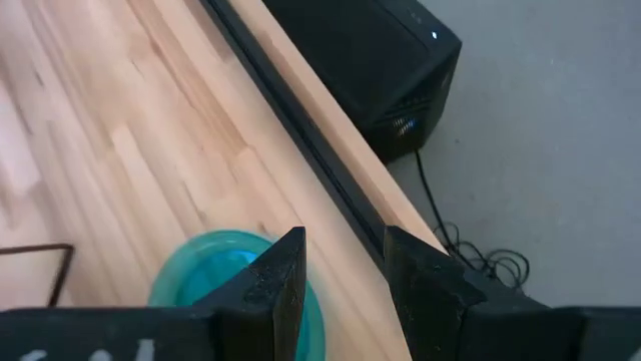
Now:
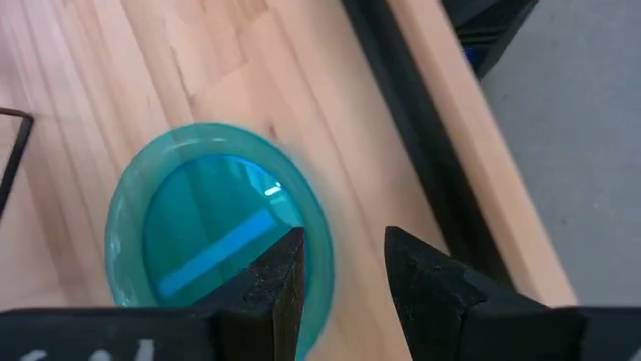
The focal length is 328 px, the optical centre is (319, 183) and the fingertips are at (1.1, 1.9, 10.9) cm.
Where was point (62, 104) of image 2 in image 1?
[98, 230]
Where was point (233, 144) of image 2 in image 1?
[237, 243]
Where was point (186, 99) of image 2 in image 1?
[197, 214]
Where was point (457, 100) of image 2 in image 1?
[382, 191]
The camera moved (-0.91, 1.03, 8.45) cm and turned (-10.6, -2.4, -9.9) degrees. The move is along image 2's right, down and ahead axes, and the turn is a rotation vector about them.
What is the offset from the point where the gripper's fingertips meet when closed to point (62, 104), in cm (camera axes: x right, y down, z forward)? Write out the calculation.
Same point in image 1: (98, 230)
Lens distortion: small
Corrected for the turn = (98, 230) rotated by (10.6, 2.4, 9.9) degrees = (118, 132)
Disparity in x = 118 - 62 = 56 px
Pixels from centre = 118 - 319 = -201 px
Depth = (focal length * move right - pixels from centre * move ahead) / disparity = (328 * (-0.91) - (-201) * 8.45) / 56 = (-298.48 - (-1698.45)) / 56 = 1399.97 / 56 = 25.0 cm
Right of the camera: about -19.9 cm
Down from the camera: about -6.0 cm
From the fingertips = (right, down, depth) - fingertips = (-19.9, -6.0, 25.0) - (1.1, 1.9, 10.9) = (-21.0, -7.9, 14.1) cm
Between the fingers? no
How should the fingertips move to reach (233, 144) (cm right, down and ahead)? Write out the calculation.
Same point in image 1: (237, 243)
Lens distortion: small
Corrected for the turn = (237, 243) rotated by (10.6, 2.4, 9.9) degrees = (249, 168)
Disparity in y = 168 - 144 = 24 px
Pixels from centre = 168 - 183 = -15 px
Depth = (focal length * move down - pixels from centre * move ahead) / disparity = (328 * 1.03 - (-15) * 8.45) / 24 = (337.84 - (-126.75)) / 24 = 464.59 / 24 = 19.4 cm
Right of the camera = (x - centre x) * depth / focal length = (233 - 319) * 19.4 / 328 = -5.1 cm
Down from the camera = (y - centre y) * depth / focal length = (144 - 183) * 19.4 / 328 = -2.3 cm
From the fingertips = (right, down, depth) - fingertips = (-5.1, -2.3, 19.4) - (1.1, 1.9, 10.9) = (-6.2, -4.2, 8.5) cm
Between the fingers? no
